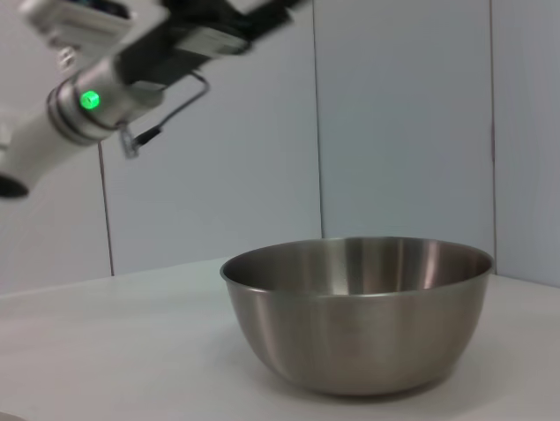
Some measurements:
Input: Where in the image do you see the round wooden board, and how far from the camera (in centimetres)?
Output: The camera can't see the round wooden board from here.
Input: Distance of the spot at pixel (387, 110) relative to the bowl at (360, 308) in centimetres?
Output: Roughly 58.8 cm in a straight line.
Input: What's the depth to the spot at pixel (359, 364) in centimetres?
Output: It's roughly 36.6 cm from the lens.
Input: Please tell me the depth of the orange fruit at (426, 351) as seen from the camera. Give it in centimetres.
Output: I'd need a view that shows the orange fruit, and this one doesn't.
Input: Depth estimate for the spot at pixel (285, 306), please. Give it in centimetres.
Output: 36.8 cm or so.
